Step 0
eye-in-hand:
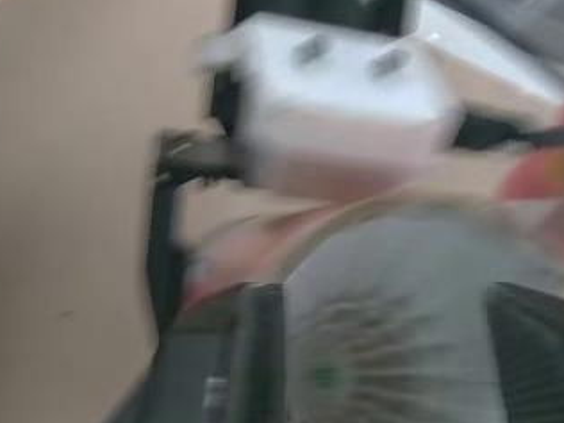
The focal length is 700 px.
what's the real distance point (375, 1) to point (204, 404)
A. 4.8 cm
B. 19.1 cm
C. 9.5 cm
B
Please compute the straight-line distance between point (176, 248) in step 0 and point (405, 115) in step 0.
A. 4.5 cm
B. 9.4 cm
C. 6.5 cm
B
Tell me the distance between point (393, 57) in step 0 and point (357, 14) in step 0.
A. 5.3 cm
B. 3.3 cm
A
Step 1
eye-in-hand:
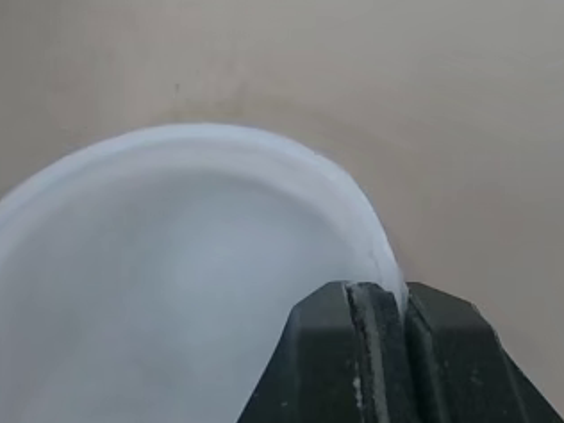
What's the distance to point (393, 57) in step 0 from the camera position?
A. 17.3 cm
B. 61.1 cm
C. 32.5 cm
A
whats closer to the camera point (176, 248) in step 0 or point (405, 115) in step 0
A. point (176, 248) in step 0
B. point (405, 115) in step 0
B
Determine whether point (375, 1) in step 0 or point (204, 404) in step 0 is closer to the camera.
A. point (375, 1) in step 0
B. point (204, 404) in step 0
B
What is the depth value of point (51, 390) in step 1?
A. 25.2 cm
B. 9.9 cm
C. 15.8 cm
B
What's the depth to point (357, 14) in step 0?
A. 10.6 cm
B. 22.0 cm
B
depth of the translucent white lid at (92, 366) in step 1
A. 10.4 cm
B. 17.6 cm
A
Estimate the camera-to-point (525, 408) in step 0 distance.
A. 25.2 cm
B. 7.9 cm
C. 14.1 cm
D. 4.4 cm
B
